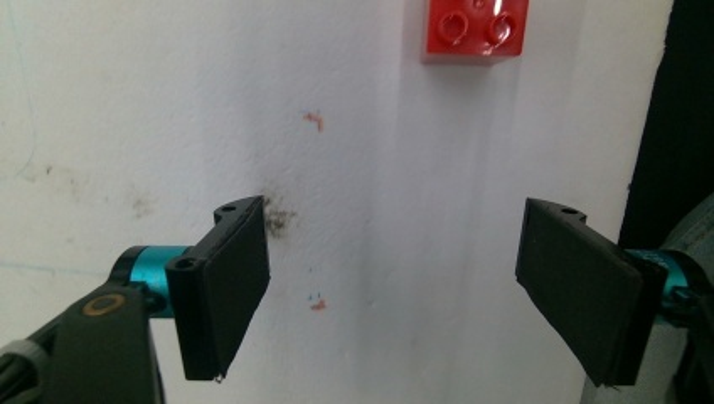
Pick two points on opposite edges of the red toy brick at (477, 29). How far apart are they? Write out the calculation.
Real size ≈ 3.2 cm
Edge pixels: (426, 29), (524, 29)
Size in the image = 524 − 426 = 98 px
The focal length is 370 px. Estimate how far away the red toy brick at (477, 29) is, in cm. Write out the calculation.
Distance = focal length × real size ÷ size in the image = 370 × 3.2 ÷ 98 = 12.1 cm
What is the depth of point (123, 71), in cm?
17.7
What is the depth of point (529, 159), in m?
0.17
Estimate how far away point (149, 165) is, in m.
0.19
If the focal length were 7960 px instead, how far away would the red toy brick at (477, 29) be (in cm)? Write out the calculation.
Distance = focal length × real size ÷ size in the image = 7960 × 3.2 ÷ 98 = 259.9 cm
